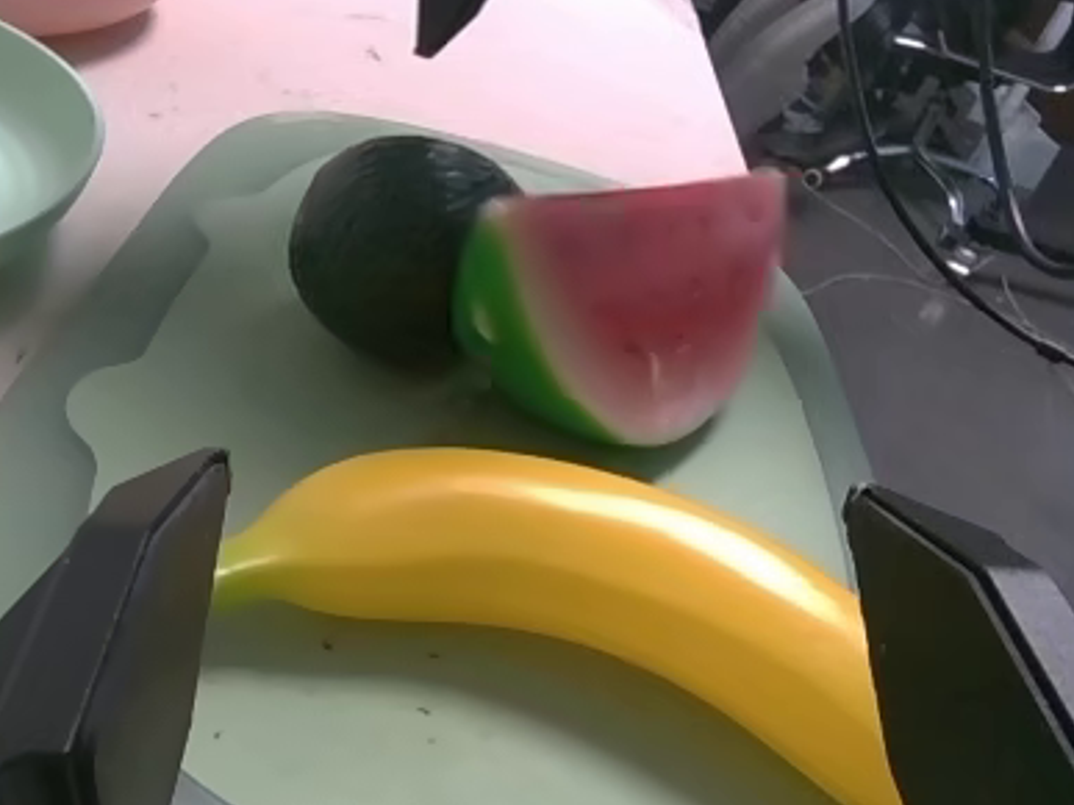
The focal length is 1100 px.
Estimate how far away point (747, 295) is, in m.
0.275
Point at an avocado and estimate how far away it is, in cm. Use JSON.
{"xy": [381, 229], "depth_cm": 26.2}
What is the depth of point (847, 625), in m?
0.205
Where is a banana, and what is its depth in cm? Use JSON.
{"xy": [603, 562], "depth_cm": 20.9}
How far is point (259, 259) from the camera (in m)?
0.319
